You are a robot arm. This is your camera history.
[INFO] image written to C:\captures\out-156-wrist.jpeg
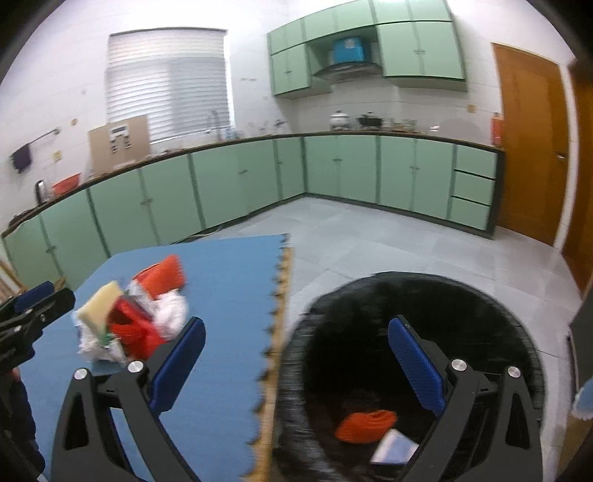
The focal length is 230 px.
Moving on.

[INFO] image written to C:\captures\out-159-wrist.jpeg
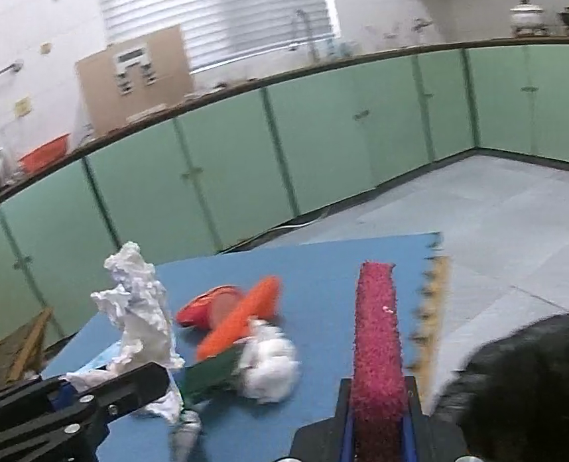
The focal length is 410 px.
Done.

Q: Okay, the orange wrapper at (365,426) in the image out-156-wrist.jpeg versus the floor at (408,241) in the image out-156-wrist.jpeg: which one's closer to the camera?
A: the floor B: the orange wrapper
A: B
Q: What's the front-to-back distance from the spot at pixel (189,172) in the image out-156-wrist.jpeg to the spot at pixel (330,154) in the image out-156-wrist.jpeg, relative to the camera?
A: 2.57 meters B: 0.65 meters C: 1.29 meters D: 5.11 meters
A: B
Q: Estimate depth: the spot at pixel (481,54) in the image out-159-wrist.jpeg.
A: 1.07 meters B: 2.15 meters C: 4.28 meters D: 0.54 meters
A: B
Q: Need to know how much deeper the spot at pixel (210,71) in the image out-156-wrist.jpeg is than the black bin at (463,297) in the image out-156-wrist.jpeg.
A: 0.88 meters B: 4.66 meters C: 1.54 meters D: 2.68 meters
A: C
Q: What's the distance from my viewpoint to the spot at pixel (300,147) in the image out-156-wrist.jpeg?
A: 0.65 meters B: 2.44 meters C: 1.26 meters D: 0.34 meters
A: B
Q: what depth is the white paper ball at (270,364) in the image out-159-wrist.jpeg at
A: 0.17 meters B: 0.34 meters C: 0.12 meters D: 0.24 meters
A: B
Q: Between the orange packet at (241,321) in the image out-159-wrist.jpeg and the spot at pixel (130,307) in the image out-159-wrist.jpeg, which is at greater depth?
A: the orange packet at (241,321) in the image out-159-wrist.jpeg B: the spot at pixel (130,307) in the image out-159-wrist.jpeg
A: A
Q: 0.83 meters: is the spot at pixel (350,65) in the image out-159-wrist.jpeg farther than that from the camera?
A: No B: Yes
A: B
